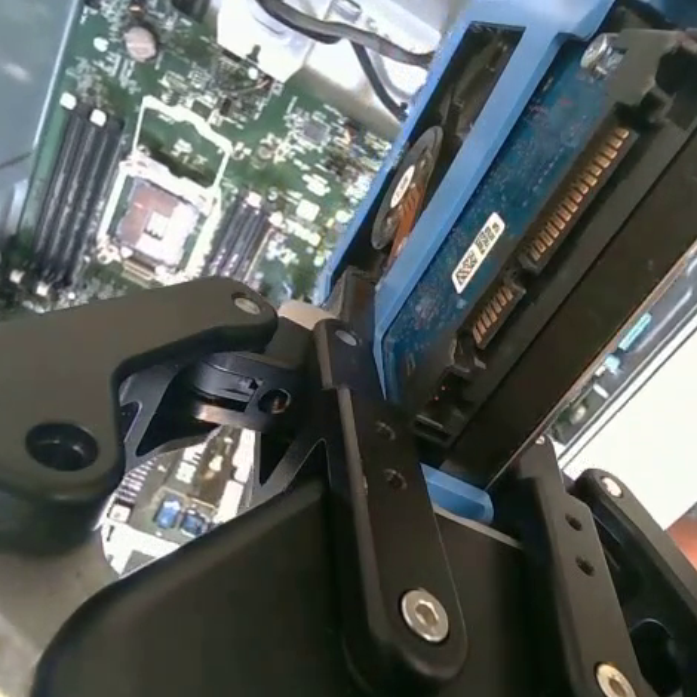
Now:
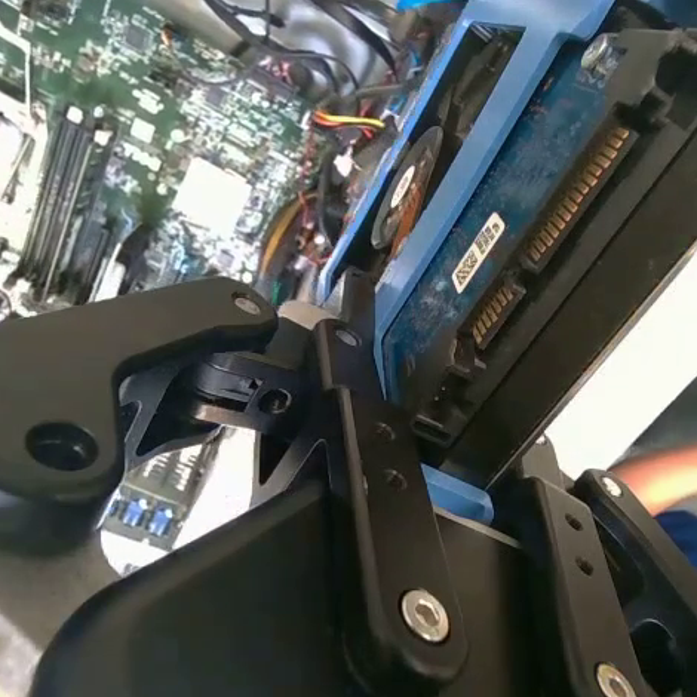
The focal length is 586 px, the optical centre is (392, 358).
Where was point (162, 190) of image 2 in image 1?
[318, 262]
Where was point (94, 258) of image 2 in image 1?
hidden
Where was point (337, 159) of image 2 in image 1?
hidden
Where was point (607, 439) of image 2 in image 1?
[693, 482]
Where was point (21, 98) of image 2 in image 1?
[204, 184]
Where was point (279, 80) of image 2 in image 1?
hidden
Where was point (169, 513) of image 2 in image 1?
hidden
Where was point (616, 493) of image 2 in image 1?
on the gripper
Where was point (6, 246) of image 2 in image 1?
hidden
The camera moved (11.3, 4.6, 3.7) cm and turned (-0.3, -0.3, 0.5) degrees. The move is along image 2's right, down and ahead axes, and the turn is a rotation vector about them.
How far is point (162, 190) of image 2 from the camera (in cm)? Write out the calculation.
In image 1: (318, 262)
Lens distortion: small
Corrected for the turn = (318, 262) rotated by (0.3, 0.3, -0.5) degrees = (320, 260)
Disparity in x = 320 − 162 = 158 px
Pixels from centre = 320 − 392 = -72 px
Depth = (focal length × move right − pixels from centre × move ahead) / disparity = (586 × 11.3 − (-72) × 3.7) / 158 = (6621.8 − (-266.4)) / 158 = 6888.2 / 158 = 43.6 cm
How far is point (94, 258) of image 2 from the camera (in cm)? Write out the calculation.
In image 1: hidden, so can't triangulate
Depth ≈ 45.5 cm
